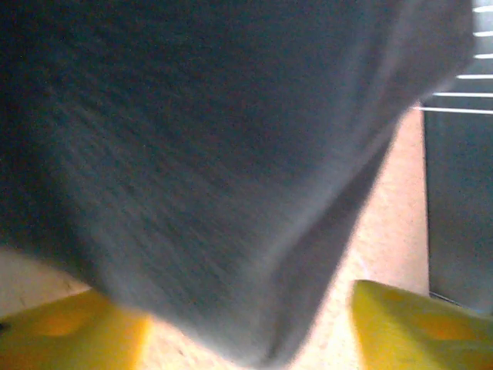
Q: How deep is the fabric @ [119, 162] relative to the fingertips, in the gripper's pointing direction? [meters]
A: The fabric @ [119, 162]: 0.012 meters.
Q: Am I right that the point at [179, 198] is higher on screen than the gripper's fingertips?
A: Yes.
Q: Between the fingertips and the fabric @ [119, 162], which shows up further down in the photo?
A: In the photo, the fingertips appear further down.
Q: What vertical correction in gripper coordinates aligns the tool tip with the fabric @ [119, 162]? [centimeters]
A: The up/down offset of the fabric @ [119, 162] from the tool axis, in the gripper frame, is 3.9 centimeters up.
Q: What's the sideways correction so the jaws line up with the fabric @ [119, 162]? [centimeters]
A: For the fabric @ [119, 162]: 3.9 centimeters to the left.
